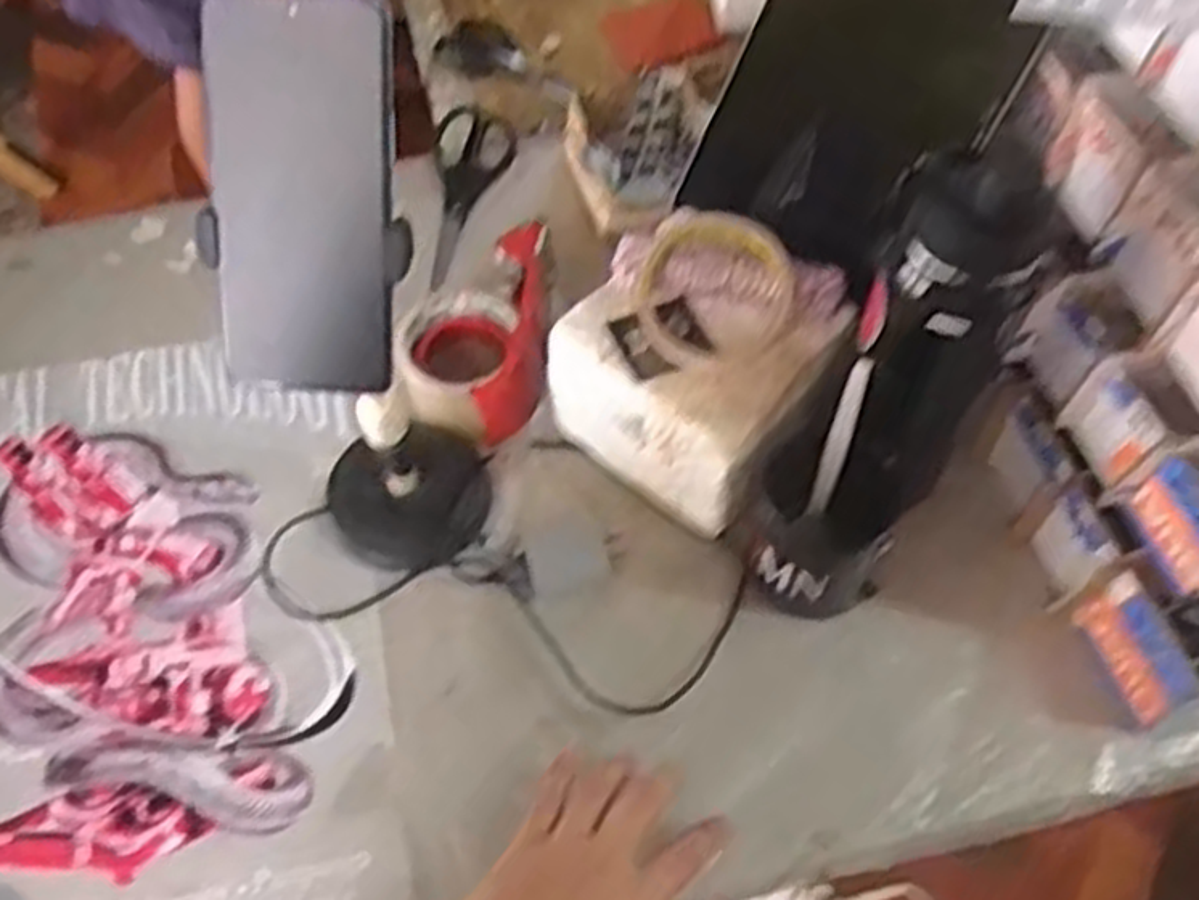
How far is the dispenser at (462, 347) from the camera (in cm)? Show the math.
Opposite edges: (500, 238), (499, 445)
Actual size ≈ 14.5 cm
Size in pixels = √((500 − 499)² + (445 − 238)²) = 207 px
Focal length ≈ 1130 px
Distance = focal length × actual size / size in pixels = 1130 × 14.5 / 207 = 79.2 cm
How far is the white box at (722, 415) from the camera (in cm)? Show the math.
Opposite edges: (850, 307), (708, 538)
Actual size ≈ 17.2 cm
Size in pixels = √((850 − 708)² + (538 − 307)²) = 271 px
Distance = focal length × actual size / size in pixels = 1130 × 17.2 / 271 = 71.7 cm
